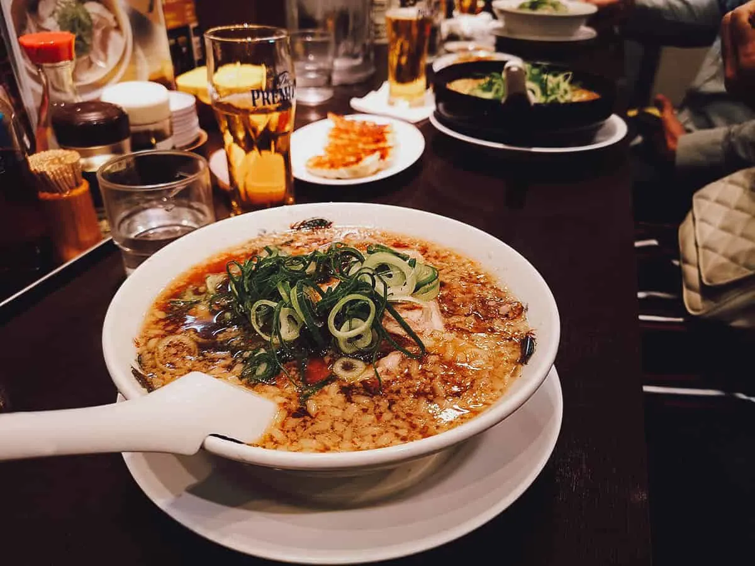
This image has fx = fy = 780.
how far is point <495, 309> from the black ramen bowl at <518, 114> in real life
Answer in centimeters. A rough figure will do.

30 centimeters

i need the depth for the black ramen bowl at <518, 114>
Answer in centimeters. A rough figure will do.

Depth: 70 centimeters.

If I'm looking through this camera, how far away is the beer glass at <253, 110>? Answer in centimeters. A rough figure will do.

60 centimeters from the camera.

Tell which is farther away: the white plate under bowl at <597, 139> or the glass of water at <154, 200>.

My answer is the white plate under bowl.

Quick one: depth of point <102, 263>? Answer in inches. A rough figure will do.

Depth: 22 inches.

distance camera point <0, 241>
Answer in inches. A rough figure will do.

21 inches.

